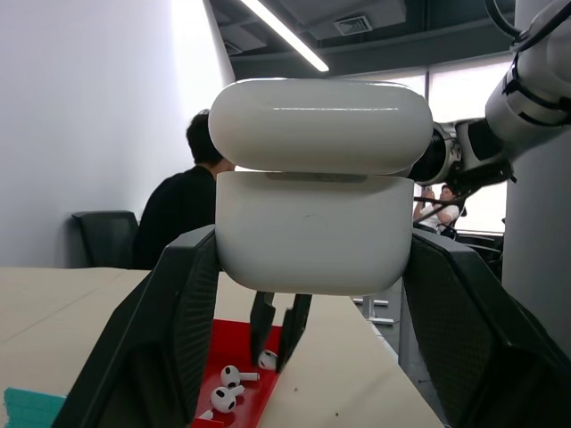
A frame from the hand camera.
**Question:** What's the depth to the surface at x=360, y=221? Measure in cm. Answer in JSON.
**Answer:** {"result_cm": 8.6}

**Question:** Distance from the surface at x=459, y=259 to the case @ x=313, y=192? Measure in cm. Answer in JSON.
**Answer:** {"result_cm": 3.6}

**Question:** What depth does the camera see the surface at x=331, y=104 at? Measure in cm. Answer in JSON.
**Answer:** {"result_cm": 7.4}

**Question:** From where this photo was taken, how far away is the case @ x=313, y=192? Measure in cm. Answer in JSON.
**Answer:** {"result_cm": 8.7}

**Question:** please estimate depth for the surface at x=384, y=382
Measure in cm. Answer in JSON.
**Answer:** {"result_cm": 33.2}

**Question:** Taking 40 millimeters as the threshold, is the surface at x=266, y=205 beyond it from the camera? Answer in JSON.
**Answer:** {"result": true}

